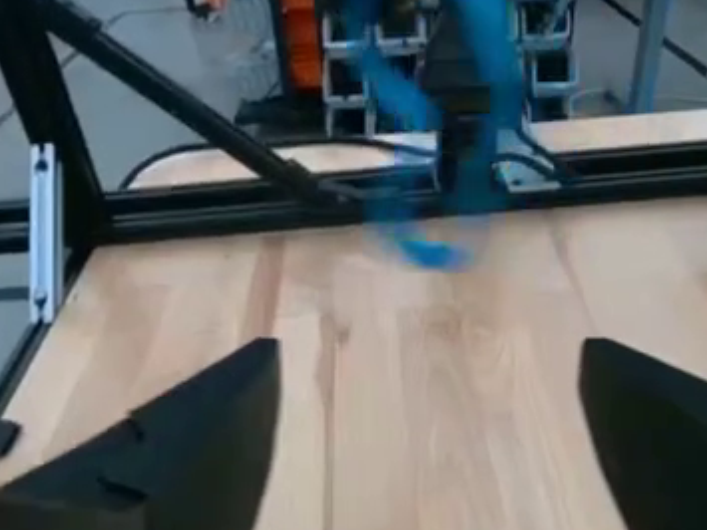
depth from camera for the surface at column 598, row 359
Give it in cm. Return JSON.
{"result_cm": 9.8}
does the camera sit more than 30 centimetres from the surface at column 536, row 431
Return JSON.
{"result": true}
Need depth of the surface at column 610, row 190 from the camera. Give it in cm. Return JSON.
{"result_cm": 58.7}
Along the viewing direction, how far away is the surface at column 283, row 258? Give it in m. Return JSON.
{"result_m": 0.569}
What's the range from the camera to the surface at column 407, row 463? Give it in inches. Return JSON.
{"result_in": 15.1}
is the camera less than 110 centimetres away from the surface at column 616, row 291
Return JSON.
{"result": true}
